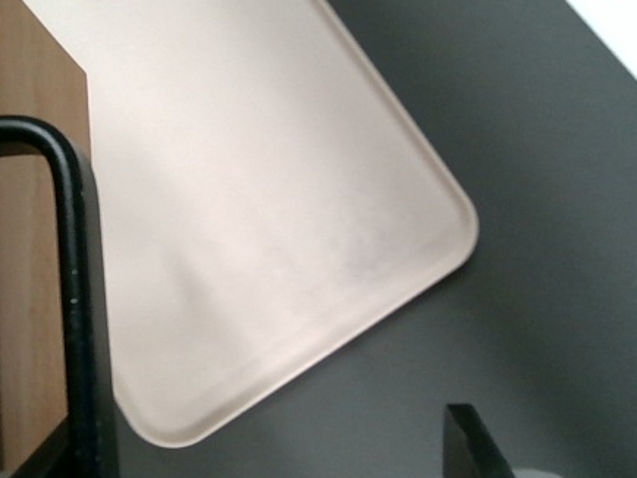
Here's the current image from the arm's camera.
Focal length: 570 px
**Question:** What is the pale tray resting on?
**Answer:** a dark grey surface

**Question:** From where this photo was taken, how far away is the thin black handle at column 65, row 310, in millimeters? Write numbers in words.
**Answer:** One hundred twenty-five millimetres.

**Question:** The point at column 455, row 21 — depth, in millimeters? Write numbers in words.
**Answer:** Four hundred twenty millimetres.

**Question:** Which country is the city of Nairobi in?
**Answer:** Kenya

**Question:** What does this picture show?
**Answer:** A close view of a pale rounded-corner tray on a dark grey surface, with wood and a black bar at the left edge.

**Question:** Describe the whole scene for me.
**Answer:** A pale, shallow tray with rounded corners lies at an angle on a dark grey surface. At the left edge there's a piece of light wood and a bent black bar. A dark tip pokes in at the bottom, and the top right corner is bright white.

